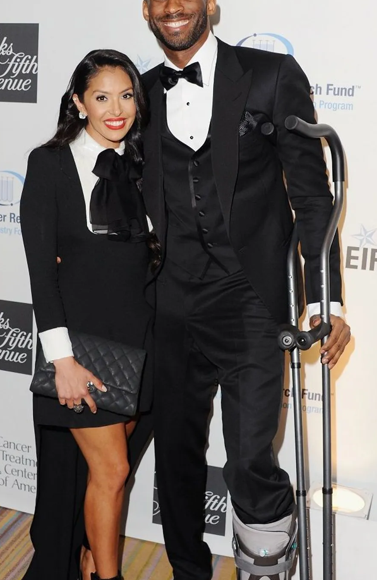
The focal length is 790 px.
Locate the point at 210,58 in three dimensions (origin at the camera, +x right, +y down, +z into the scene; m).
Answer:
(0.06, -0.67, 2.31)

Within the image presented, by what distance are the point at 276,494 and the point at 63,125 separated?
1.23 meters

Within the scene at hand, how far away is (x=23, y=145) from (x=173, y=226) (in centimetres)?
100

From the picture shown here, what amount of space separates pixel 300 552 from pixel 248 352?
58 cm

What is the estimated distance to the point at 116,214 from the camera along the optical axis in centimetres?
225

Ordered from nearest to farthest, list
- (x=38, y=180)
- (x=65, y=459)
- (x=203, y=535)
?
(x=38, y=180), (x=65, y=459), (x=203, y=535)

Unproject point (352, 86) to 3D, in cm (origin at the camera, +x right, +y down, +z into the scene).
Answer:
(53, -66, 262)

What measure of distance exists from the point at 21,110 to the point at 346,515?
6.19ft

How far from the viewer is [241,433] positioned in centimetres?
227

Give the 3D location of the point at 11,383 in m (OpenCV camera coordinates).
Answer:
(-0.74, 0.39, 3.26)

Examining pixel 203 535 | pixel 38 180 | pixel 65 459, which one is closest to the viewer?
pixel 38 180

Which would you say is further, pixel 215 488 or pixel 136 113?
pixel 215 488

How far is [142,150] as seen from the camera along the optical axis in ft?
7.66

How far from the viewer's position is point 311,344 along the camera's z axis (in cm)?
188

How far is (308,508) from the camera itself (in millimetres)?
2544

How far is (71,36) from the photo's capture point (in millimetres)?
2907

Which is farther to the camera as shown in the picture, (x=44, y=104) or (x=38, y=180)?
(x=44, y=104)

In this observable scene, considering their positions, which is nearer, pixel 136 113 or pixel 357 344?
pixel 136 113

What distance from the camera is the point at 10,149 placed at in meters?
3.07

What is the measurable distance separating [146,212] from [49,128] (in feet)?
2.80

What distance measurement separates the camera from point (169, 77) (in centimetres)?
230

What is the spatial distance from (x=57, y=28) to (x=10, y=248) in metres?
0.85

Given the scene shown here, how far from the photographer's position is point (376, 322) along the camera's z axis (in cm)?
275
